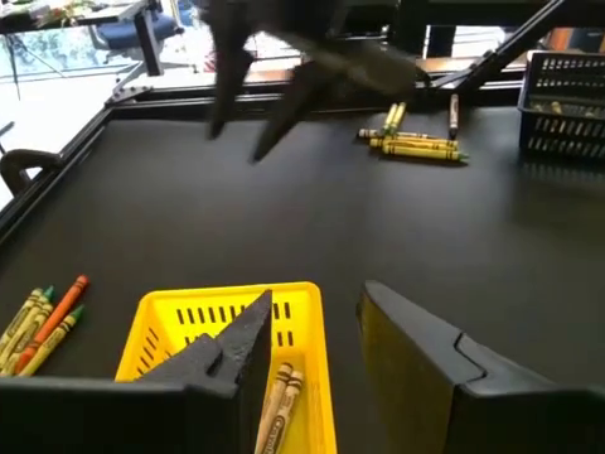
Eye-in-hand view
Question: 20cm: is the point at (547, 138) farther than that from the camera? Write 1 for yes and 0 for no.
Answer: 1

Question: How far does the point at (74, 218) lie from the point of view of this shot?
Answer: 41cm.

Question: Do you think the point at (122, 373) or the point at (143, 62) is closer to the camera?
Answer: The point at (122, 373).

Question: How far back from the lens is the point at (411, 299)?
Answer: 32cm.

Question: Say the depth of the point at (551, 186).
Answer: 41cm.

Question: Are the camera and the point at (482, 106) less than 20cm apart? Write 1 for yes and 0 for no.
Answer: 0

